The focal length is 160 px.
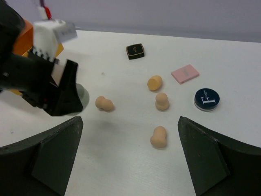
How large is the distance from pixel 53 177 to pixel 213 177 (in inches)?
3.59

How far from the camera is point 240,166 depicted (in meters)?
0.063

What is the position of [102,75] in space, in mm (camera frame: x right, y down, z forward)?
(-98, -80, 594)

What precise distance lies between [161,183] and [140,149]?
0.091 metres

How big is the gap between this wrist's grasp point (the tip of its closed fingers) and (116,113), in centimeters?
34.2

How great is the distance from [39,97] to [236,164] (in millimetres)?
278

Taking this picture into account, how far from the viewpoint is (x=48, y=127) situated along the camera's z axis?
0.501 meters

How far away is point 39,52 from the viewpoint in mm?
263

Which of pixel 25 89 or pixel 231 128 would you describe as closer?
pixel 25 89

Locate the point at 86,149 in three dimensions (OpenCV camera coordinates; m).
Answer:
(-0.117, 0.142, 0.437)

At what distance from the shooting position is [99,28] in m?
0.827

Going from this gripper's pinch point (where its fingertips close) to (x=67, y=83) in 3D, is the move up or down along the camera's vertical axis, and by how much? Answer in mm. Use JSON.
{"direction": "up", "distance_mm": 45}

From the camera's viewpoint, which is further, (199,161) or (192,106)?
(192,106)

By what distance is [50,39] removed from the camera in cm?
25.1

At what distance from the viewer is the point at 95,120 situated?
0.487 m

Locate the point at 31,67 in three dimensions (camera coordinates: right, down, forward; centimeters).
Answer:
(-15.2, -4.7, 24.8)

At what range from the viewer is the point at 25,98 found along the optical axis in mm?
286

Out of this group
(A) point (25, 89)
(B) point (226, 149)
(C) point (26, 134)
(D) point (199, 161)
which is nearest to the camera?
(B) point (226, 149)

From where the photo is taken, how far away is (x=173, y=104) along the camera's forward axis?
0.472 metres

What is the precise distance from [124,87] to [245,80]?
1.221 ft

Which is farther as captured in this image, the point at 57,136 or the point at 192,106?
the point at 192,106

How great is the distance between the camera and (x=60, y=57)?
709mm

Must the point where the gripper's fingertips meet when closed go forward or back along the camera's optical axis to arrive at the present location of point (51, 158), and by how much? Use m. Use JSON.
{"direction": "back", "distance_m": 0.055}

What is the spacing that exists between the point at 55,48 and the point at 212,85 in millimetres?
440

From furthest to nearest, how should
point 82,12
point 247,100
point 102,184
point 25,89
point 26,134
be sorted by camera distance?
1. point 82,12
2. point 26,134
3. point 247,100
4. point 102,184
5. point 25,89

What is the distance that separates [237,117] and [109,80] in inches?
15.85

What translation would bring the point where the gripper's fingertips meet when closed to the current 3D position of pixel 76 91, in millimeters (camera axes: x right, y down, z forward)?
(-100, -32, 155)
